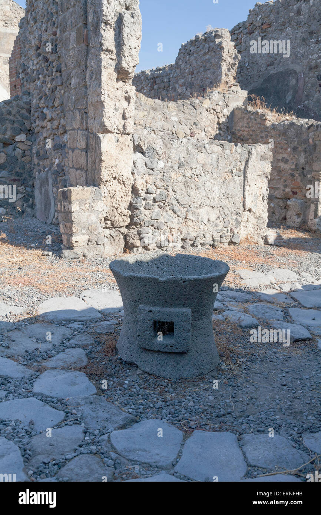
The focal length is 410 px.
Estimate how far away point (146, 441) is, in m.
2.115
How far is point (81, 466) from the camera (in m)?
1.869
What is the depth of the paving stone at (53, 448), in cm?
206.2
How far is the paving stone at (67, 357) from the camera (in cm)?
303.4
